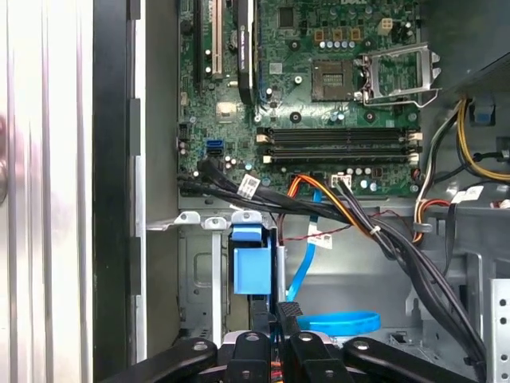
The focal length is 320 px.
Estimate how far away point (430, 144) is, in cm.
31.7
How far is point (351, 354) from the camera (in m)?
0.106
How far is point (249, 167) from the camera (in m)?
0.320
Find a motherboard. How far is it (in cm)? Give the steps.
Pixel: (276, 103)
Edges: (180, 98), (413, 98)
Size in pixels = 413 - 180 = 233 px
Actual size: about 23.3 cm
Depth = focal length * actual size / size in pixels = 320 * 23.3 / 233 = 32.0 cm
